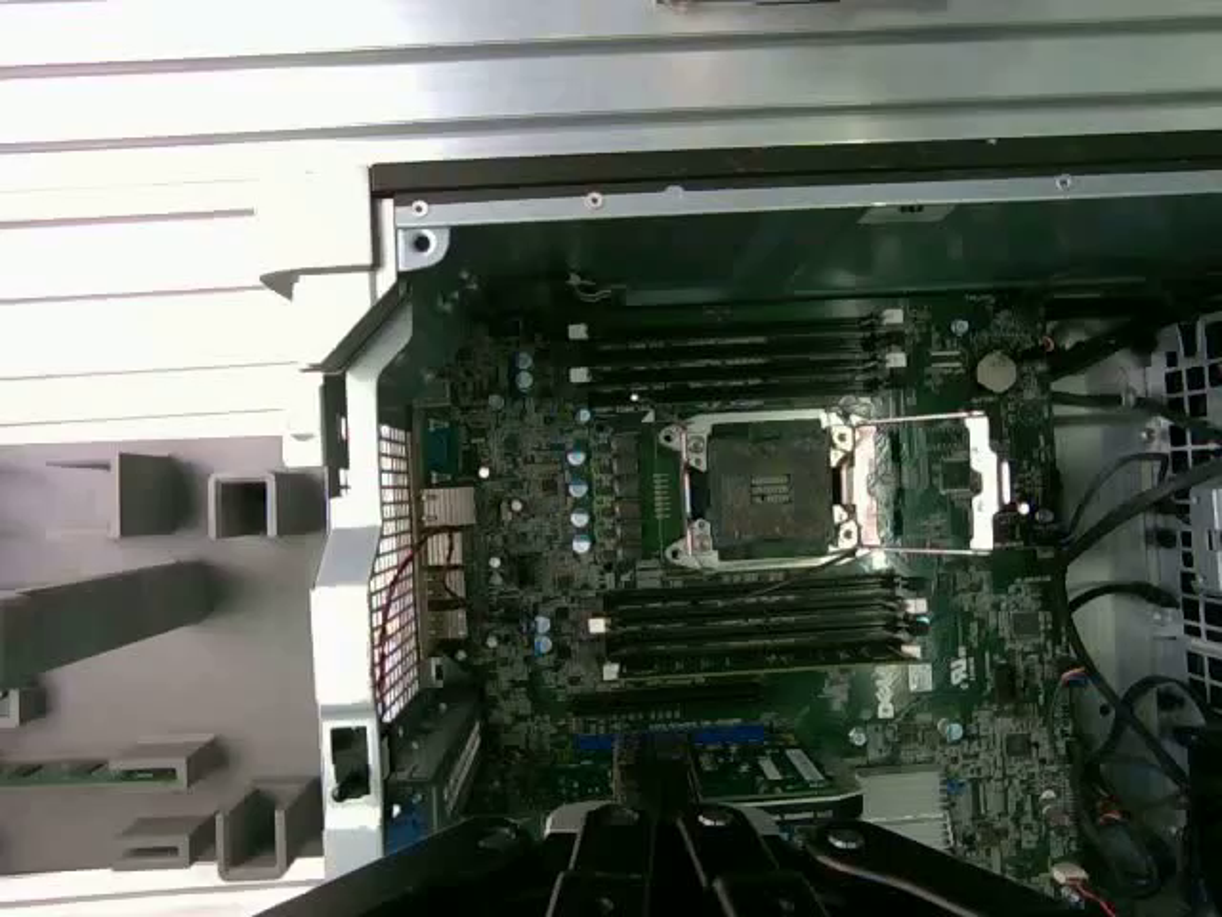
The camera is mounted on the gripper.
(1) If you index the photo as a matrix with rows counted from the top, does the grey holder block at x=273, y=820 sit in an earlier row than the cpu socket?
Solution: no
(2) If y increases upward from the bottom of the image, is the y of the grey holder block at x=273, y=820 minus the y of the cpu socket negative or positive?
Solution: negative
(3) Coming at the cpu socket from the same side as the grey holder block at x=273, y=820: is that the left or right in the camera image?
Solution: left
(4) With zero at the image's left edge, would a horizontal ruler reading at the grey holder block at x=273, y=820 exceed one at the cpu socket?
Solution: no
